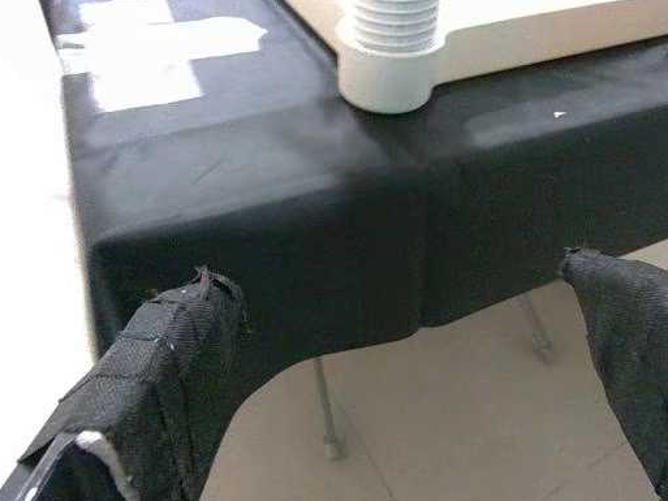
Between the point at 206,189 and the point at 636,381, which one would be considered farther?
the point at 206,189

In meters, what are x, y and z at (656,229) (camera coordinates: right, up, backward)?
(0.217, 0.014, -0.343)

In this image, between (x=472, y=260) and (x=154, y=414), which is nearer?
(x=154, y=414)

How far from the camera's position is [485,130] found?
10.72 inches

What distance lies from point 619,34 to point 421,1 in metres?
0.183

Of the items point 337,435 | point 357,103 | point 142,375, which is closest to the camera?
point 142,375

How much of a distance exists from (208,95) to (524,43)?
19.1 centimetres

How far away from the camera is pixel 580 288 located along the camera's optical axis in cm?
9.7

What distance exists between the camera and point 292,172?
0.249 m

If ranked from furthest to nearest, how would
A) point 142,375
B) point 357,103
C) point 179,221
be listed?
point 357,103 > point 179,221 > point 142,375

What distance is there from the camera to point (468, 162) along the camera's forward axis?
0.257 meters

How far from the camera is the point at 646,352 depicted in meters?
0.076

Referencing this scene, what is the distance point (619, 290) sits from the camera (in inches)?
3.31

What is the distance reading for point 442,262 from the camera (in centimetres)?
28.0

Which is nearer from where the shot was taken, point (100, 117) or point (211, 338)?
point (211, 338)

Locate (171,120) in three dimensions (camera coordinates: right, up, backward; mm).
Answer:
(-82, 66, -270)

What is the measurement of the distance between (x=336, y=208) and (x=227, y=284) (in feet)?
0.479

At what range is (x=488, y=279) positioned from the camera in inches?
11.93

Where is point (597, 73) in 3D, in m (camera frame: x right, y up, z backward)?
(0.167, 0.112, -0.323)

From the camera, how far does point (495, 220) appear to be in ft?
0.911

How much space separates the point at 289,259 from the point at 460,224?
0.294 feet

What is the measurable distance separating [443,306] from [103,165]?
0.618 ft

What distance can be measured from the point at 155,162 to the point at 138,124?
34mm
